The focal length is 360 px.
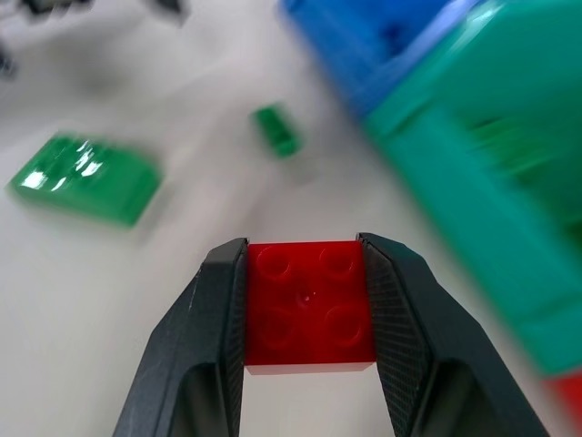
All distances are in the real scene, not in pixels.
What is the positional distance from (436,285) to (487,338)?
13mm

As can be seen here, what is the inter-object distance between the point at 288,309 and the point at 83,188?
0.407ft

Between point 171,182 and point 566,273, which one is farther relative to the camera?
point 171,182

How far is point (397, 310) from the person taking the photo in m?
0.069

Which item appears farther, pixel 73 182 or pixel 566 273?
pixel 73 182

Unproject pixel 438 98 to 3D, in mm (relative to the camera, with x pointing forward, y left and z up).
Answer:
(163, -69, 54)

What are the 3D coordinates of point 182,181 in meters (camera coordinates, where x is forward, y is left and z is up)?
(0.197, 0.057, 0.020)

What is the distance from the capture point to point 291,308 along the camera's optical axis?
3.43 inches

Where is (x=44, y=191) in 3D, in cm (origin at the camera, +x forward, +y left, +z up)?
(16.2, 11.1, 1.2)

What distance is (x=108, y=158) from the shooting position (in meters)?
0.171

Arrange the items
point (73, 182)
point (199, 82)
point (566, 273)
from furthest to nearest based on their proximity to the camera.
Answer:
point (199, 82) → point (73, 182) → point (566, 273)

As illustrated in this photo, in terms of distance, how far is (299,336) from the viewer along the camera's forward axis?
84 millimetres

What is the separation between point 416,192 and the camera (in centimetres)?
16.1

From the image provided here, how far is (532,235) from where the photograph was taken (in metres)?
0.125

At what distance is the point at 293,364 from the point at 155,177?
0.433 feet

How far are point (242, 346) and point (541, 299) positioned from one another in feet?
0.349

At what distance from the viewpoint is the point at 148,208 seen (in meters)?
0.186

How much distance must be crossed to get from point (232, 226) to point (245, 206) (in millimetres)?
14

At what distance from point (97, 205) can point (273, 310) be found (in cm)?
11.7

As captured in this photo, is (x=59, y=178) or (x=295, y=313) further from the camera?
(x=59, y=178)

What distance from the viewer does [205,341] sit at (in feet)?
0.198

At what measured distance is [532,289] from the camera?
12.5cm

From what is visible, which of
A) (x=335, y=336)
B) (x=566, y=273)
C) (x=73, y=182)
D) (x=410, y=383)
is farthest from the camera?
(x=73, y=182)
